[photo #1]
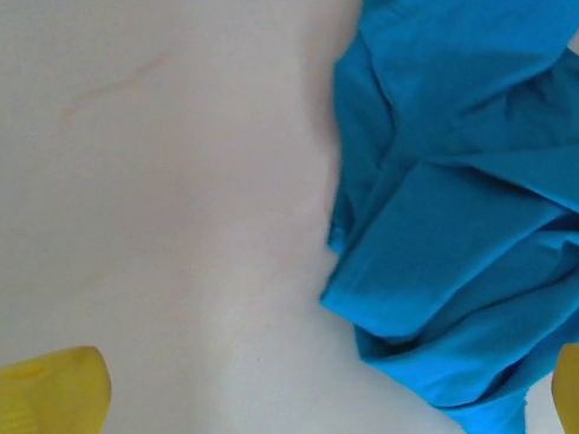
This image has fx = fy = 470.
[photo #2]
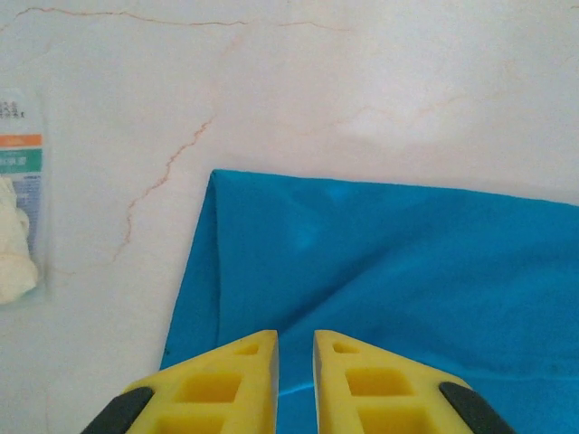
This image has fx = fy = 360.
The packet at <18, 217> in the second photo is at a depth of 0.19 m.
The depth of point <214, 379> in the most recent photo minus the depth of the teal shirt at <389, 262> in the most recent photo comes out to -0.14 m.
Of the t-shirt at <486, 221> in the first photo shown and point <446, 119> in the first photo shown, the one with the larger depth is point <446, 119> in the first photo shown.
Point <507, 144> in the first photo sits 0.29 m from the camera.
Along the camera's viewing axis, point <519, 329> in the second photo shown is 0.21 m out.
